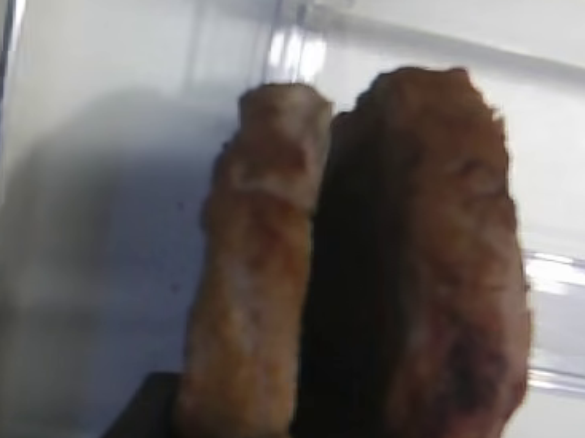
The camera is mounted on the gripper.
Operator: How far away does the surface at (354, 66) sit from the point where this was shot?
A. 4.1 centimeters B. 18.4 centimeters C. 38.7 centimeters D. 8.7 centimeters
Robot: B.
Operator: Depth order question: does the surface at (209, 72) come after the surface at (231, 346) going away from the camera?
A. Yes B. No
Robot: A.
Operator: Along the viewing direction, how far away is the surface at (40, 289)?
A. 70.2 centimeters B. 35.5 centimeters C. 18.0 centimeters
Robot: C.
